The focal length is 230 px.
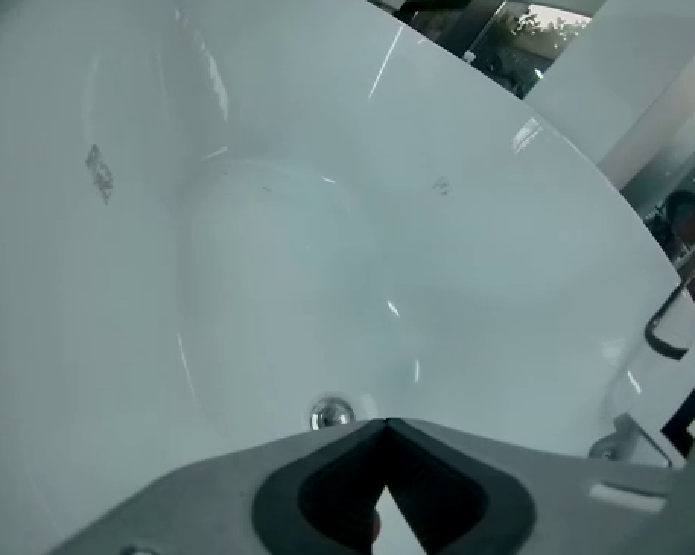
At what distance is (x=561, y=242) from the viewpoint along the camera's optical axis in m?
0.237

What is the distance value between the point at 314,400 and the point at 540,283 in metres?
0.381

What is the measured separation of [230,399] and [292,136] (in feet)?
2.165

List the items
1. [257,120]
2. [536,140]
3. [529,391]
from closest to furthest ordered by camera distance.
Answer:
1. [529,391]
2. [536,140]
3. [257,120]

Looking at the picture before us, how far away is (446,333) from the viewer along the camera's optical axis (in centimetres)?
35.9

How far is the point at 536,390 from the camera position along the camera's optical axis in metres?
0.224

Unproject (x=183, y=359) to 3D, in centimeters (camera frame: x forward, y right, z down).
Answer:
(29.2, -24.2, 10.9)

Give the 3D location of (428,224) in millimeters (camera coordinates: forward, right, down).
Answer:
(434, 155, -108)

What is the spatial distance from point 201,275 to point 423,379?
43.2 centimetres

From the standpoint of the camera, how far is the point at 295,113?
23.50 inches

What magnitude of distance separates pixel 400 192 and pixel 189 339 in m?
0.485

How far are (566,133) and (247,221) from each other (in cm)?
63.0

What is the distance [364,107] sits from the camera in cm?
55.3

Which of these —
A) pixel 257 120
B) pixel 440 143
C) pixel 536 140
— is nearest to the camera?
pixel 536 140

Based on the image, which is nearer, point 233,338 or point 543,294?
point 543,294

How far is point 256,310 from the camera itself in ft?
1.268

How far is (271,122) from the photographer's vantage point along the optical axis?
596mm

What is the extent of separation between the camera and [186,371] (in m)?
0.286

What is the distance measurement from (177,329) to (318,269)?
0.269m

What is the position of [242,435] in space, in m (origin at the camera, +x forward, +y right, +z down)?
(0.264, -0.153, 0.209)

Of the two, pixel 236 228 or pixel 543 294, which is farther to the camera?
pixel 236 228

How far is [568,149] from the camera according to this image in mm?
231
